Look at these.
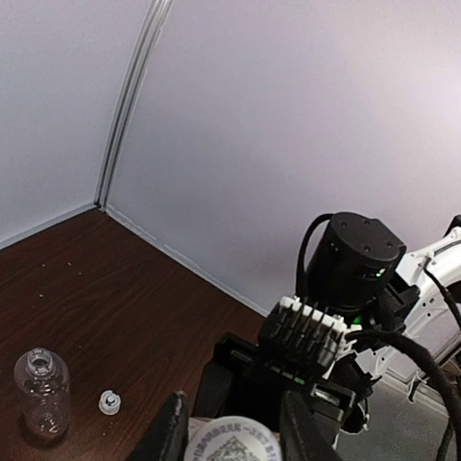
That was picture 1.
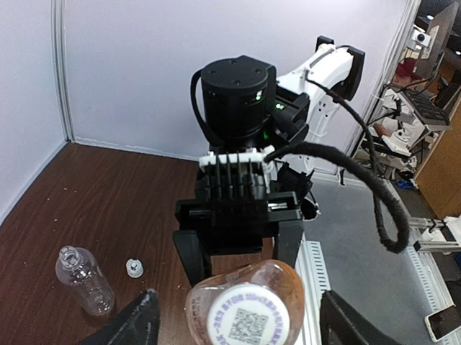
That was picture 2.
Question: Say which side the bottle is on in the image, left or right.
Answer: left

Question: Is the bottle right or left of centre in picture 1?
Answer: left

